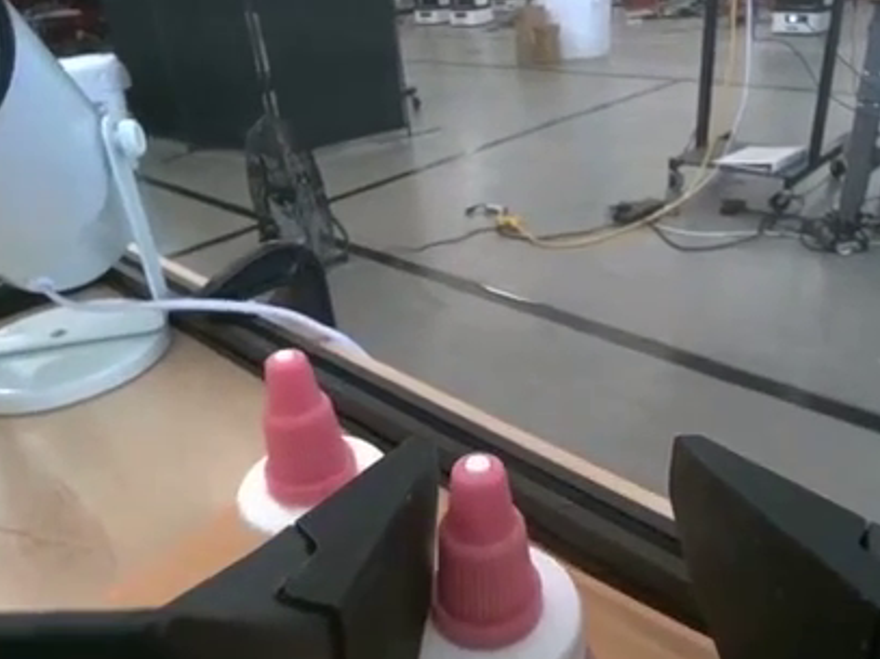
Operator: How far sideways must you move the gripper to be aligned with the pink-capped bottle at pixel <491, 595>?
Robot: left: 1.0 cm
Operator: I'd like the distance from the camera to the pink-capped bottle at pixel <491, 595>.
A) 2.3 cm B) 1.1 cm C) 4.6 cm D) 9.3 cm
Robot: D) 9.3 cm
